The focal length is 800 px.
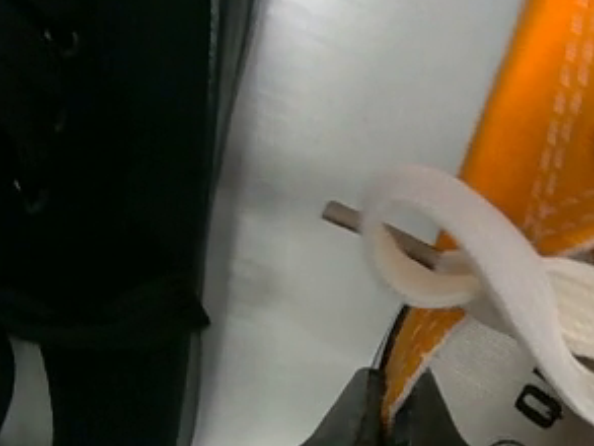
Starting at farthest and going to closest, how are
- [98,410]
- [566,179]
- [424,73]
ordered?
[424,73] > [98,410] > [566,179]

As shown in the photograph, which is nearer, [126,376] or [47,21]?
[47,21]

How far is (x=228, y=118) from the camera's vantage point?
0.680 ft

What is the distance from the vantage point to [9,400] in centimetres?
17.4

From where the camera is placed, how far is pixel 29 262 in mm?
165

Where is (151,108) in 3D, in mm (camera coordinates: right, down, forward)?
(-31, -24, 182)

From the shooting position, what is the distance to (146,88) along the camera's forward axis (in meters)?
0.182

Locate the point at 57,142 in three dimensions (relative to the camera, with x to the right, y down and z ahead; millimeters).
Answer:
(-46, -15, 166)

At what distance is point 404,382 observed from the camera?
12.7 centimetres

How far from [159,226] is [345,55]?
71mm

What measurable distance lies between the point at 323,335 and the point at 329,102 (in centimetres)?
6.6

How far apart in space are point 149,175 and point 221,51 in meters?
0.035

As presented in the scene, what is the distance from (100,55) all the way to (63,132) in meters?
0.018

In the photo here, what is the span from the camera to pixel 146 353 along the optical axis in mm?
192

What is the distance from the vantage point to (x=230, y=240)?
0.230 meters

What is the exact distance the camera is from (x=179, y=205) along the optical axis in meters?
0.192

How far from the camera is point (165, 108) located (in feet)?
0.608

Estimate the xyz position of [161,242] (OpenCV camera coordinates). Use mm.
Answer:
(-30, 5, 189)

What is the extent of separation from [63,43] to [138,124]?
0.022 meters

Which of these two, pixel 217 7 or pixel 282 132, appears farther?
pixel 282 132

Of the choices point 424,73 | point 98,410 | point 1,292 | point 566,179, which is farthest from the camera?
point 424,73

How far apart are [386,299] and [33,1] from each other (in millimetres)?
118

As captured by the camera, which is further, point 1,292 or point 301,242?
point 301,242
